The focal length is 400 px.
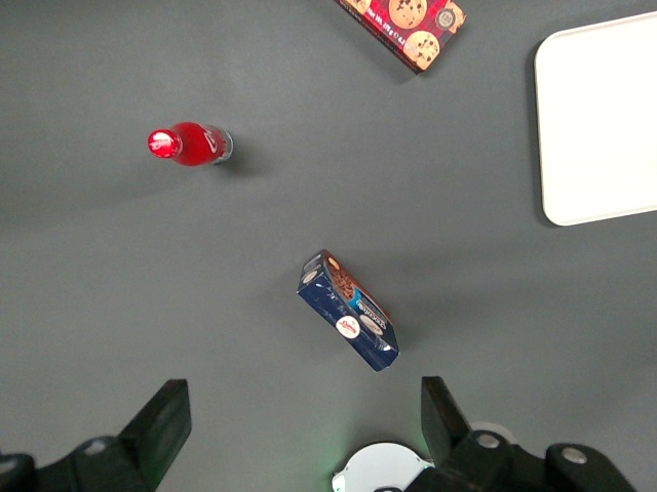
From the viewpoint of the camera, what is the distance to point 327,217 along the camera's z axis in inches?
22.03

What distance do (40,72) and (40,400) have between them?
500mm

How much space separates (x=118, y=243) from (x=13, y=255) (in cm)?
15.7

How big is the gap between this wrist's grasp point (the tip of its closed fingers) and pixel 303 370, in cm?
49.1

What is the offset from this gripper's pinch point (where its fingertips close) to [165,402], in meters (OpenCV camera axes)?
(-0.042, -0.003, -0.033)

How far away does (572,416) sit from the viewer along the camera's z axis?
64.6 centimetres

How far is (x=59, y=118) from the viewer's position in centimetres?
52.2

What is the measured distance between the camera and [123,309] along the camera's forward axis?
60.0 centimetres

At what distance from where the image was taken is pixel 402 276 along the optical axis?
0.584 m

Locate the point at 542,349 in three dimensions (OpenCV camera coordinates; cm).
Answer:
(32.7, 15.2, 61.4)

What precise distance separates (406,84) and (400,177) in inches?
4.66

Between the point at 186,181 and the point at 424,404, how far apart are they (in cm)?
49.0

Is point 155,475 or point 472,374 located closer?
point 155,475

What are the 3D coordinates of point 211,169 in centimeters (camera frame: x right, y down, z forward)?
(-16.2, -11.1, 54.0)

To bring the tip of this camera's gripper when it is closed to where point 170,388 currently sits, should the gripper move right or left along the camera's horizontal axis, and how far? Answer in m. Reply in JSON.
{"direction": "left", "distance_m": 0.044}

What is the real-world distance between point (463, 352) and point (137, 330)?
1.660 ft

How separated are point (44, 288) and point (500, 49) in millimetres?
716

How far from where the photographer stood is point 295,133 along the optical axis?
527mm

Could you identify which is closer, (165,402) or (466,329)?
(165,402)

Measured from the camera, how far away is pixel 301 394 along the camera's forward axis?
0.647 metres

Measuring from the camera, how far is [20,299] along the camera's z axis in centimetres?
59.5

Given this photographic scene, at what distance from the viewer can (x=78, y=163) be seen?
0.538 metres

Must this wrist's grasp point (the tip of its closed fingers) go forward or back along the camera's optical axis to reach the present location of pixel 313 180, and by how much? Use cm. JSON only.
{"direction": "forward", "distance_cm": 38.1}

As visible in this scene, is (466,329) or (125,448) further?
(466,329)

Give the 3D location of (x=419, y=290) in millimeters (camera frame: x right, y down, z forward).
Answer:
(130, 58, 591)
